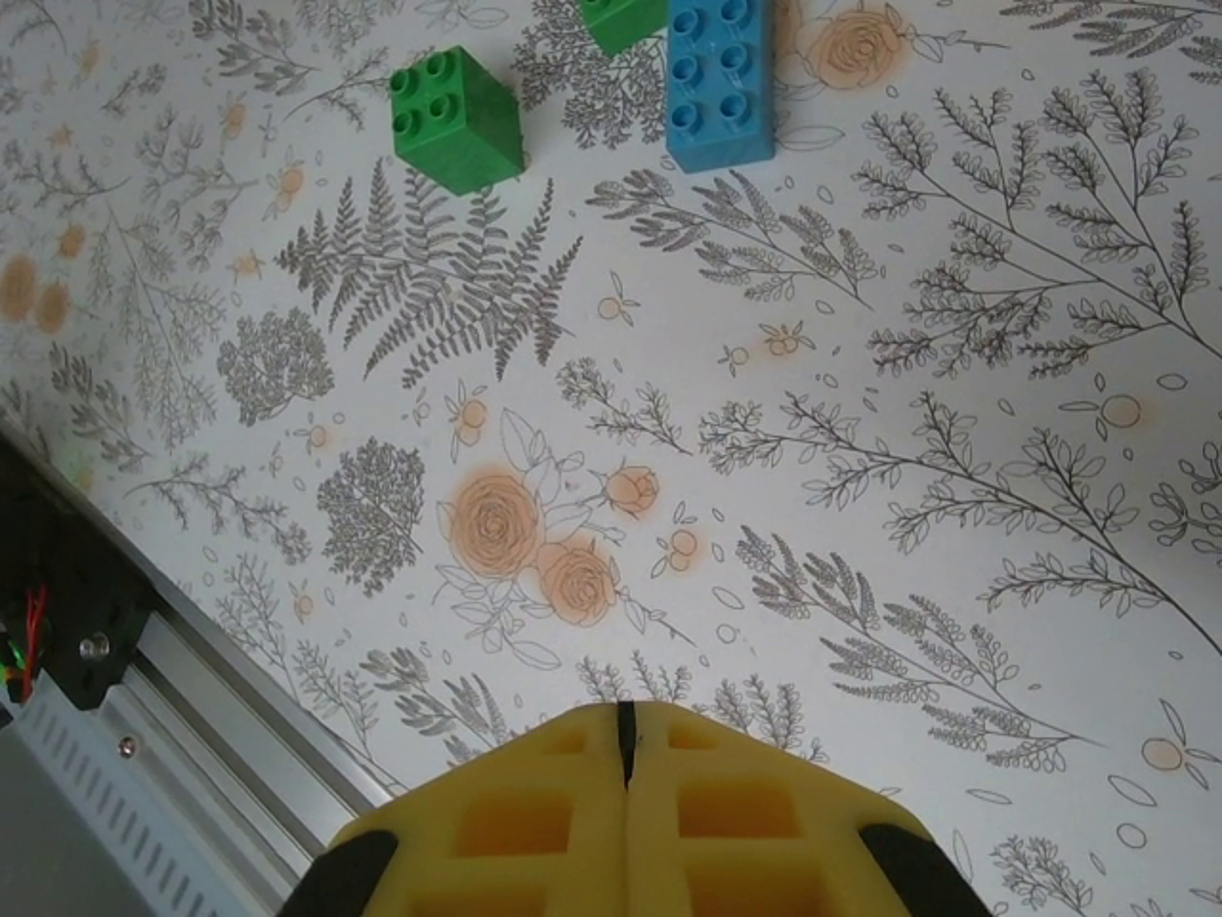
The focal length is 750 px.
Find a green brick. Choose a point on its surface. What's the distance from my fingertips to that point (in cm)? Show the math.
Where the fingertips would meet: at (626, 742), depth ≈ 9.3 cm
Green brick: at (455, 119), depth ≈ 25.5 cm
Forward = object depth − fingertip depth = 25.5 − 9.3 = 16.2 cm
Right of the fingertips ≈ -5.7 cm
Down from the fingertips ≈ -15.2 cm
Straight-line distance = √(forward² + right² + down²) = √(16.2² + (-5.7)² + (-15.2)²) = 22.9 cm
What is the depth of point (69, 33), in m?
0.43
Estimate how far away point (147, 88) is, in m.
0.40
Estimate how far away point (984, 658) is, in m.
0.21
